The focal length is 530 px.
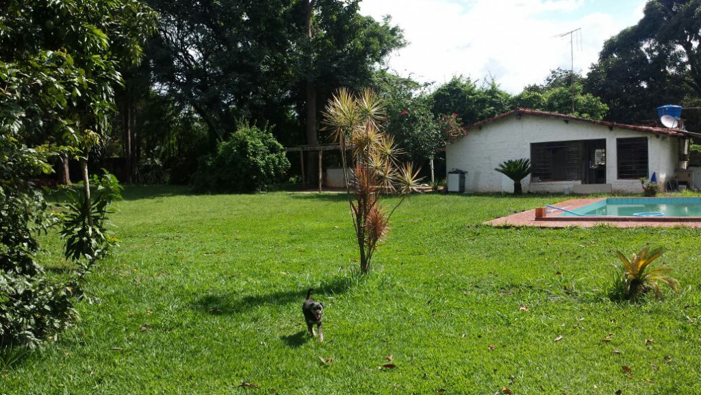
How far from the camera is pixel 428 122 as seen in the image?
2127 cm

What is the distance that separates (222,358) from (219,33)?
24.9 m

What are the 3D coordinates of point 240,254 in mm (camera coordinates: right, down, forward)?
(-1728, 899, 8328)

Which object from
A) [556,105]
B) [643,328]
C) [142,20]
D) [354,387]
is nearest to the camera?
[354,387]

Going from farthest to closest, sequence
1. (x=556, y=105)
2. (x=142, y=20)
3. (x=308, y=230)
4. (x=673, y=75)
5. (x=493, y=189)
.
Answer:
(x=673, y=75) > (x=556, y=105) > (x=493, y=189) > (x=308, y=230) > (x=142, y=20)

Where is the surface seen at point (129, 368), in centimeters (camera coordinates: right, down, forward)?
(-171, 133, 411)

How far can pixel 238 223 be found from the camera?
12.3 meters

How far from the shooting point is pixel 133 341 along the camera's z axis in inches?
183

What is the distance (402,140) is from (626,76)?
22898 millimetres

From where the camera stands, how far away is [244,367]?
4113 millimetres

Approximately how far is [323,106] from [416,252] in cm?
2241

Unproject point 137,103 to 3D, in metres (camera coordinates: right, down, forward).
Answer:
(-11.64, -5.10, 28.91)

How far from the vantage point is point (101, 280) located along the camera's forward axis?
21.9ft

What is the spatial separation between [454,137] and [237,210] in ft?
33.0

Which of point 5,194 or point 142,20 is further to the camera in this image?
point 142,20

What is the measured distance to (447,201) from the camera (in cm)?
1689

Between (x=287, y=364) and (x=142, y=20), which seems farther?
(x=142, y=20)

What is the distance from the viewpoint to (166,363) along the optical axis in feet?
13.7

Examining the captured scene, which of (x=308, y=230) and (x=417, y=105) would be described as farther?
(x=417, y=105)

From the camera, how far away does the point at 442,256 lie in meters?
7.87

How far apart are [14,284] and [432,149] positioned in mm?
18289

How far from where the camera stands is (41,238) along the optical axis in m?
10.1

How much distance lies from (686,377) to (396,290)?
296 cm
